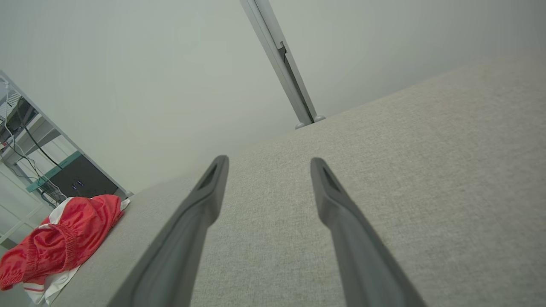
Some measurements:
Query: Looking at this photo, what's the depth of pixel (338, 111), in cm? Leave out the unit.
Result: 68.0
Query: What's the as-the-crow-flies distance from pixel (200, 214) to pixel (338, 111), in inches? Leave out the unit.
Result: 26.4
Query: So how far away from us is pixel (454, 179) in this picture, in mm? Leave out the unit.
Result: 181
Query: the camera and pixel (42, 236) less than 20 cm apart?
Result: No.
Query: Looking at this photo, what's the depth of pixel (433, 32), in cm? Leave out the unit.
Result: 51.9
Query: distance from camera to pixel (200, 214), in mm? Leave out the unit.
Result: 73
